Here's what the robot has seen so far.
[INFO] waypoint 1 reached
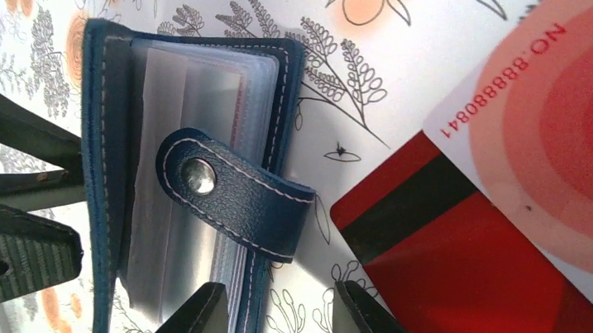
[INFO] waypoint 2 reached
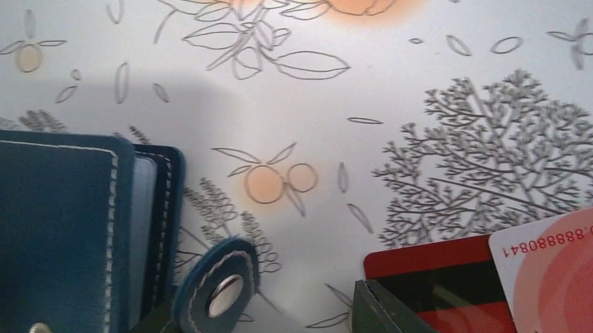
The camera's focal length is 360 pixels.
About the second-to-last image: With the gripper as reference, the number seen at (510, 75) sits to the right.
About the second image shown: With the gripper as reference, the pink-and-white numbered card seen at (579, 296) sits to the right.
